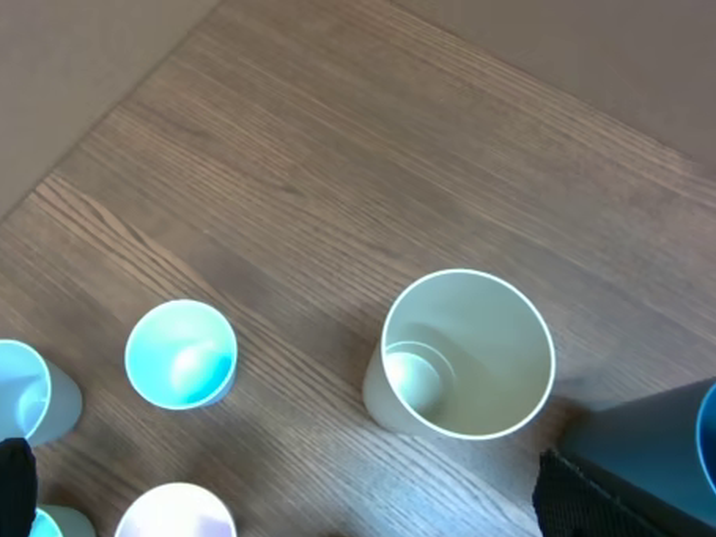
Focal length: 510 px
Relative to the inner blue cup near 181,355, the outer blue cup near 694,441 is on the right in the image.
The way the outer blue cup near 694,441 must go, vertically in the frame, to land at the inner blue cup near 181,355 is up.
toward the inner blue cup near 181,355, the camera-relative depth direction for the outer blue cup near 694,441: farther
